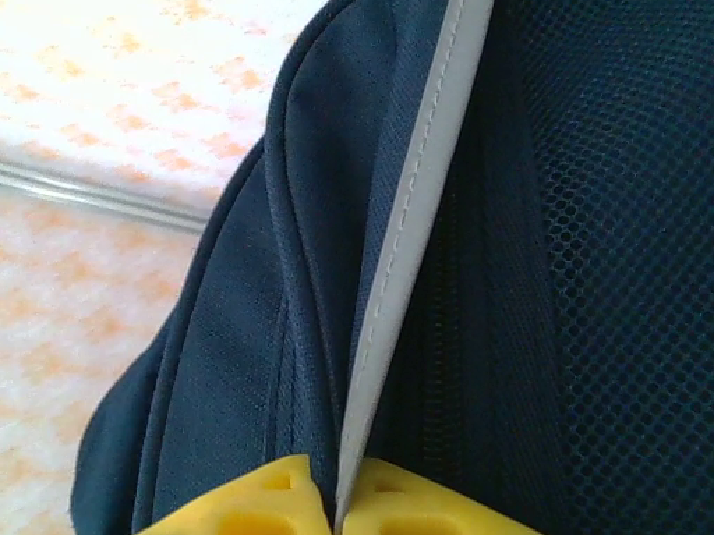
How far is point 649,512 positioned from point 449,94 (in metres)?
0.075

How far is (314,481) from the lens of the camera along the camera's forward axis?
7.9 cm

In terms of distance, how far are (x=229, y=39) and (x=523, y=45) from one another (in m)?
0.452

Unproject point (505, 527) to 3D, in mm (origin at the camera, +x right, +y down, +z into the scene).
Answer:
(18, 32, 67)

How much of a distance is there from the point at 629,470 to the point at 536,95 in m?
0.077

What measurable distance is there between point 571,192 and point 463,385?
0.044m

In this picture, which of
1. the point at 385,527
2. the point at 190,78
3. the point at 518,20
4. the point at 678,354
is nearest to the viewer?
the point at 385,527

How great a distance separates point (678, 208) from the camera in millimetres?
101

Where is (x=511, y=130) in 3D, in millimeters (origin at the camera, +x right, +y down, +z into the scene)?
(33, -29, 117)

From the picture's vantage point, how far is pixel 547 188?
111 mm

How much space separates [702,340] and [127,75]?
2.003 feet

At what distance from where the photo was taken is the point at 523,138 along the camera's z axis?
0.116m

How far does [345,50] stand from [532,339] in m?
0.075

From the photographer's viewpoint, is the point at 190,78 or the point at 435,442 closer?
the point at 435,442

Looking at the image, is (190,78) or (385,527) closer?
(385,527)

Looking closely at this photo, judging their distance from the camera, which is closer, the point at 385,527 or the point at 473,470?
the point at 385,527

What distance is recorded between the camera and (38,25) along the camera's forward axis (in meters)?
0.522

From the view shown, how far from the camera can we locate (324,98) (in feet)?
0.395

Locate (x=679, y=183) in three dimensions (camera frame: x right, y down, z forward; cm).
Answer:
(6.0, -1.6, 10.2)

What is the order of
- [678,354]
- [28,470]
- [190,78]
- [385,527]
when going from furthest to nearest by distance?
[28,470] → [190,78] → [678,354] → [385,527]

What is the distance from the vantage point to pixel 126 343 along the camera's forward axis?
79.2 cm

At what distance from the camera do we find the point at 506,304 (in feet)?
0.343

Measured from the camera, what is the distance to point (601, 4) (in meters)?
0.121
